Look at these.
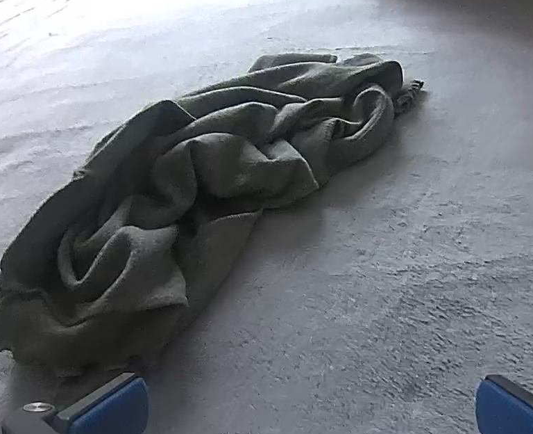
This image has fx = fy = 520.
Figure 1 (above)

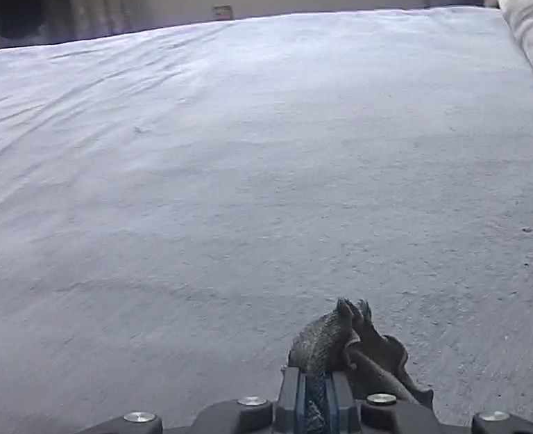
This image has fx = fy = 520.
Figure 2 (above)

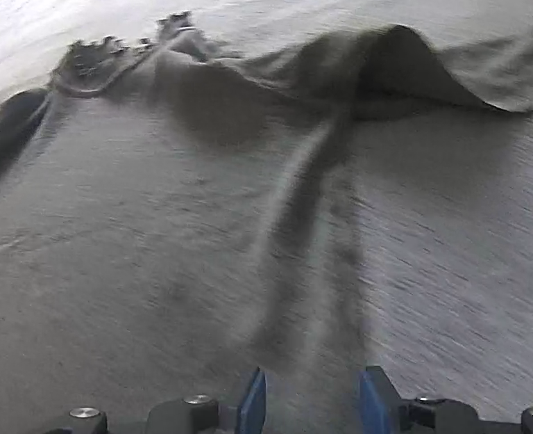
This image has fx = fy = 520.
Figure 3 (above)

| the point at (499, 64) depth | 27 cm |
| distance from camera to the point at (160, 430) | 8 cm |
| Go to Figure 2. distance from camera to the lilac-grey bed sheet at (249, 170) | 48 cm |
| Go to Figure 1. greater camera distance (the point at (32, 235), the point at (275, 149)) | the point at (275, 149) |
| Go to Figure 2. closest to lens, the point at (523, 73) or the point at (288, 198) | the point at (288, 198) |
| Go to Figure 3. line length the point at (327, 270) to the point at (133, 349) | 9 cm |
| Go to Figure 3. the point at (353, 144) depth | 27 cm |
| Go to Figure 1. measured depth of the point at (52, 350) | 23 cm |
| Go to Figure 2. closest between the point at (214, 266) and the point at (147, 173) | the point at (214, 266) |
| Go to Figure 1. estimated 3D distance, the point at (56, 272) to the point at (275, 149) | 17 cm |
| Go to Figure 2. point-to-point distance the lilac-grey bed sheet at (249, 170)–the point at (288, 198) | 7 cm |
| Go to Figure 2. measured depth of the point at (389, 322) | 28 cm |
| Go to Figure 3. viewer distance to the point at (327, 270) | 21 cm |
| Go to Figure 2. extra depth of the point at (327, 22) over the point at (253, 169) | 56 cm |
